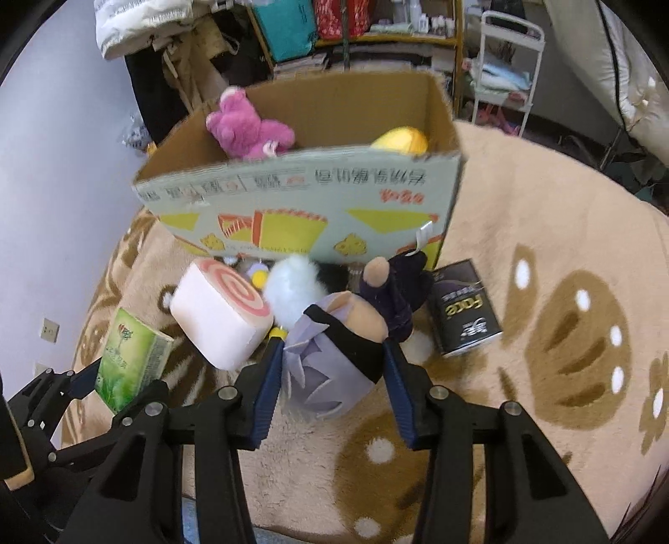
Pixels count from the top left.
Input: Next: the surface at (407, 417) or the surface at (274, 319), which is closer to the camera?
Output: The surface at (407, 417) sits closer.
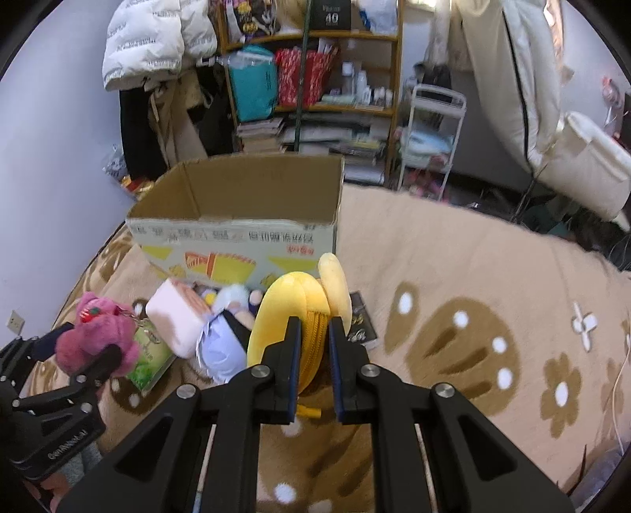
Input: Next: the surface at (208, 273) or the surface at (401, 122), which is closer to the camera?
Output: The surface at (208, 273) sits closer.
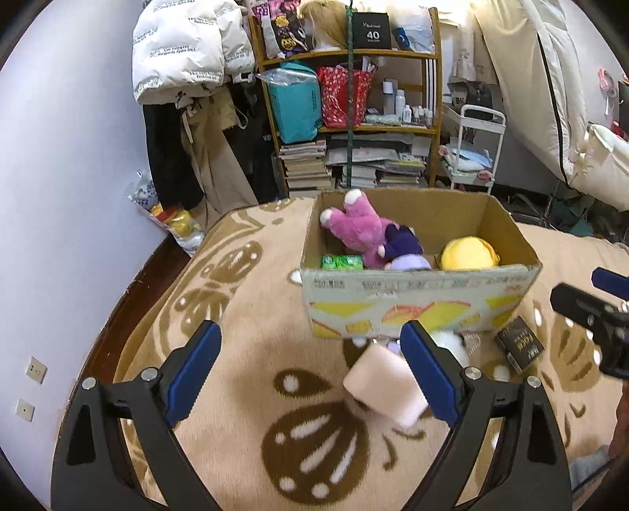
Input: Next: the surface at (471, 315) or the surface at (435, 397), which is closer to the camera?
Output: The surface at (435, 397) sits closer.
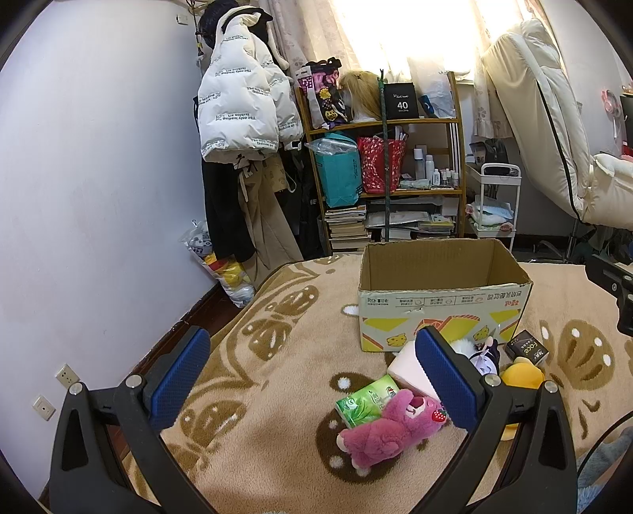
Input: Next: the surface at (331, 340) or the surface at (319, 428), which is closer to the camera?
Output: The surface at (319, 428) sits closer.
